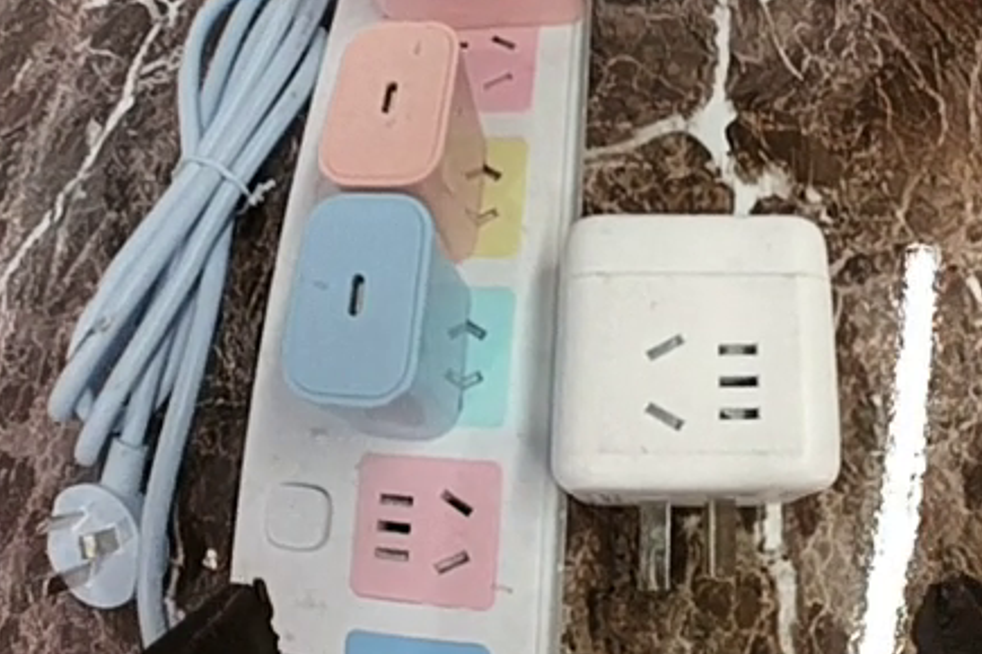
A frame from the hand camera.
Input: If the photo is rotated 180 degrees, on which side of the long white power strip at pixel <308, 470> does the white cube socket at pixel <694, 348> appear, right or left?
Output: left
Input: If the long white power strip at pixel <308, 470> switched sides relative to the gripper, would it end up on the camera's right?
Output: yes
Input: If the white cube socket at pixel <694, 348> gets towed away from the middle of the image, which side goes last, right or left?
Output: left
